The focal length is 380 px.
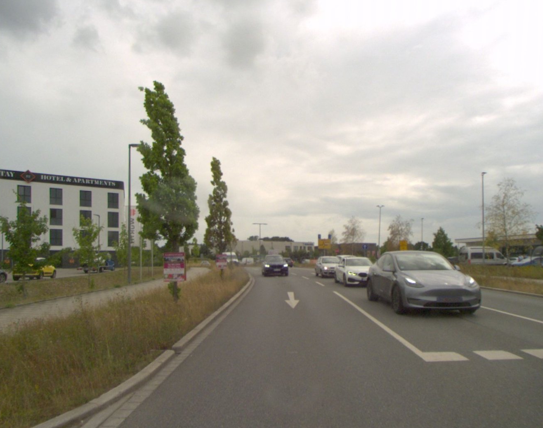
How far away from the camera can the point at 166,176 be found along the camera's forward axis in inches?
428

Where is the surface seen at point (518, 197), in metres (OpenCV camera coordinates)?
(17.98, -1.10, 27.18)

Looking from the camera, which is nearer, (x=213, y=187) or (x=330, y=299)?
(x=330, y=299)

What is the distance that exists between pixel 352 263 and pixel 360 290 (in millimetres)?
2721

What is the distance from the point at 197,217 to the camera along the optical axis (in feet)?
37.7

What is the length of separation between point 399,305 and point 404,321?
15.7 inches

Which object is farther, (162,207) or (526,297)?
(526,297)

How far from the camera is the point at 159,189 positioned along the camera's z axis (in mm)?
10671

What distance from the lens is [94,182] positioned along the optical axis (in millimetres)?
62538

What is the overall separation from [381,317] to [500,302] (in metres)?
5.86

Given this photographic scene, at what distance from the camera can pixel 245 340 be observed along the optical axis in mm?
7185

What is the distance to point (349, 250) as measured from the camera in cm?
6028

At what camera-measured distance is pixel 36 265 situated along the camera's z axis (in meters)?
17.8

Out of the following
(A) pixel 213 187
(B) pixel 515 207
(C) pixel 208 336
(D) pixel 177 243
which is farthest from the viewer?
(B) pixel 515 207

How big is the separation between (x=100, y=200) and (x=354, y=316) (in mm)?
61046

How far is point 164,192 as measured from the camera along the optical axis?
34.5ft

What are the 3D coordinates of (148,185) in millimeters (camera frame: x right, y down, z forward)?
(-3475, -773, 10915)

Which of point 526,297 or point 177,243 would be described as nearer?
point 177,243

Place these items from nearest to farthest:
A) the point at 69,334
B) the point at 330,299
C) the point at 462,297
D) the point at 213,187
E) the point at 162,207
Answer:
the point at 69,334, the point at 462,297, the point at 162,207, the point at 330,299, the point at 213,187

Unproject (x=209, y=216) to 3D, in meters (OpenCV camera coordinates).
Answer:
(-3.58, 0.21, 22.22)

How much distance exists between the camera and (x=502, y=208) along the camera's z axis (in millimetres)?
28128

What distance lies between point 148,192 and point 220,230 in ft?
37.8

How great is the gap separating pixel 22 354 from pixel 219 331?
3682 millimetres
